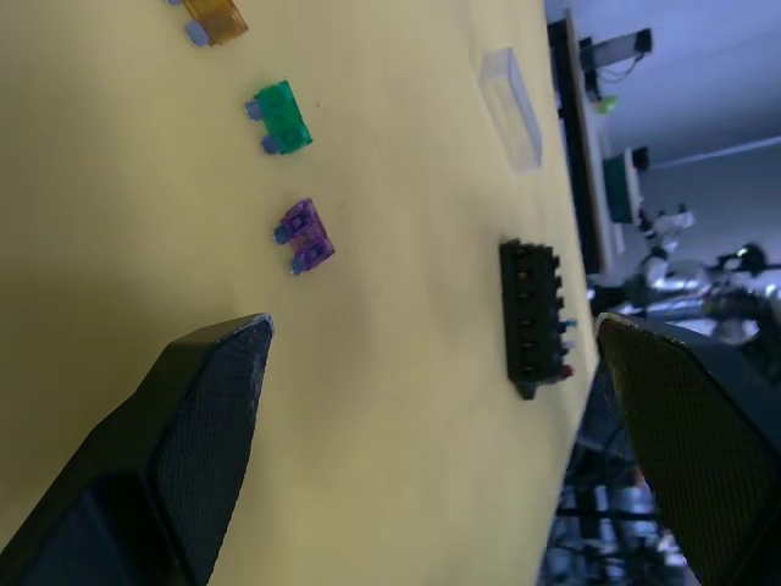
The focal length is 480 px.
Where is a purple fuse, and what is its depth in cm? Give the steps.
Location: (304, 236)
Edge pixels: (288, 211), (316, 266)
Size in the image = sqrt((316 - 288)^2 + (266 - 211)^2) = 62 px
Actual size ≈ 1.8 cm
Distance from the camera = focal length * actual size / size in the image = 480 * 1.8 / 62 = 13.9 cm
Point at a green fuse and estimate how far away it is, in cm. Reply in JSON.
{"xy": [281, 115], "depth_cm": 13.6}
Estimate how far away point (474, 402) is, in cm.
24.4
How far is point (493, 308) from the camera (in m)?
0.291
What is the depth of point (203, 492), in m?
0.067
